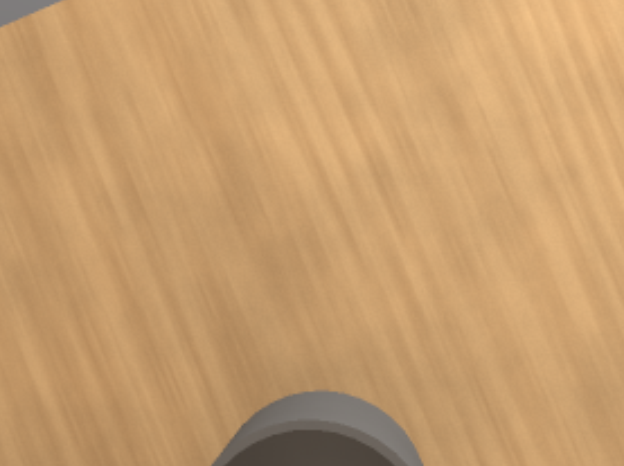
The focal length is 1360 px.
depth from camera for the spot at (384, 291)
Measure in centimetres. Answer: 49.7 cm
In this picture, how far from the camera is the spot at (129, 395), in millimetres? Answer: 501 mm
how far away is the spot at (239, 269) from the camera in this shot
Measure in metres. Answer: 0.499 m
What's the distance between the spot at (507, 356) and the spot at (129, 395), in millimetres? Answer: 140 mm
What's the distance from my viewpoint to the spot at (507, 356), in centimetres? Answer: 49.4 cm
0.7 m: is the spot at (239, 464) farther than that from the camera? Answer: no
